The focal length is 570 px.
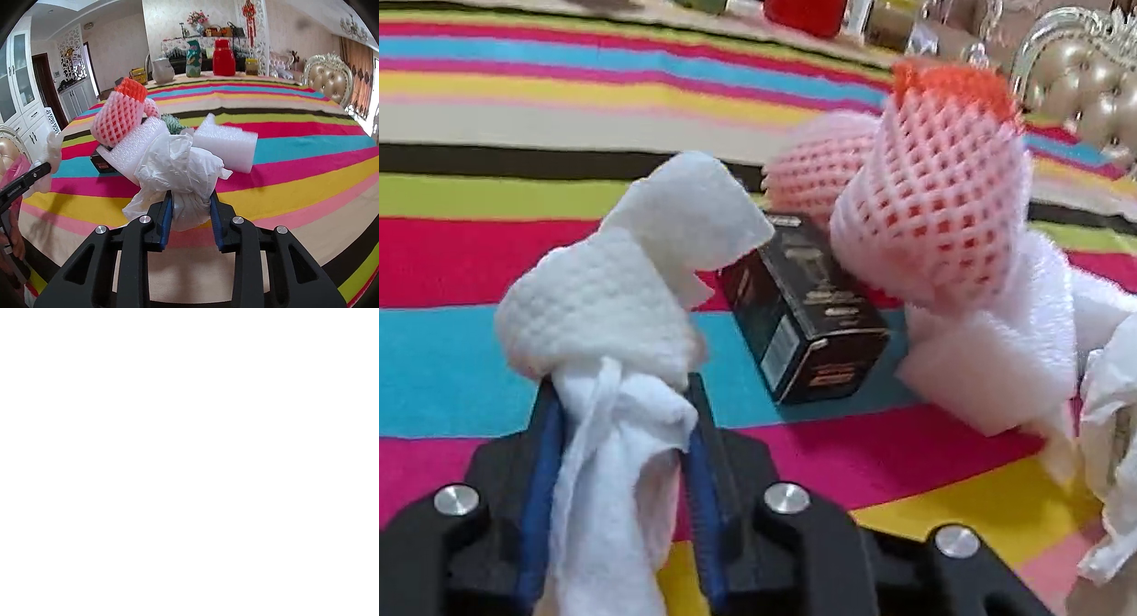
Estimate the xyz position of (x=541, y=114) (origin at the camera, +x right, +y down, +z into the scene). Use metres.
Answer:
(-0.144, -0.132, 0.349)

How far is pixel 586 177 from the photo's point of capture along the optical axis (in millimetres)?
302

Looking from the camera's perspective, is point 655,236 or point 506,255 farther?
point 506,255

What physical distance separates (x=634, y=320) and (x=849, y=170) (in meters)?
0.173

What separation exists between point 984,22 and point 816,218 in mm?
3967

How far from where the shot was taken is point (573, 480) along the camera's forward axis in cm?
9.1

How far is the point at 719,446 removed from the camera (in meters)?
0.092

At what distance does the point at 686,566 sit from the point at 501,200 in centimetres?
20.0

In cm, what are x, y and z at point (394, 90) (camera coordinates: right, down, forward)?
(-25.3, -15.5, 32.0)

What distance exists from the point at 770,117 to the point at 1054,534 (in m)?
0.388

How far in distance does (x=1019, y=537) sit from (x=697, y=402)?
0.571ft

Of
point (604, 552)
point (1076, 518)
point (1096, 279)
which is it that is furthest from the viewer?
point (1096, 279)

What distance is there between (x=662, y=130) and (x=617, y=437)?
0.324m

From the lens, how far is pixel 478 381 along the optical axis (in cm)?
17.8

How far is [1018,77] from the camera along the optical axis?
4.526 ft

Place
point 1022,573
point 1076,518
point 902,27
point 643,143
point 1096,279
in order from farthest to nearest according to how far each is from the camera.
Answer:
point 902,27 > point 643,143 > point 1096,279 > point 1076,518 > point 1022,573

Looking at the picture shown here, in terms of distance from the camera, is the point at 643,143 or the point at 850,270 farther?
the point at 643,143

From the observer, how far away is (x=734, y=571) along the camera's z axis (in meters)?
0.070

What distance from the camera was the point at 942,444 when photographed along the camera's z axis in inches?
9.06

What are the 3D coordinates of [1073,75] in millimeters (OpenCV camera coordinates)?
(869, -561, 1234)

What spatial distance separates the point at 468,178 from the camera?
0.872 ft

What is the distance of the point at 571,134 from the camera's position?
33.8 cm

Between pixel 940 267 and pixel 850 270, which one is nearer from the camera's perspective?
pixel 940 267
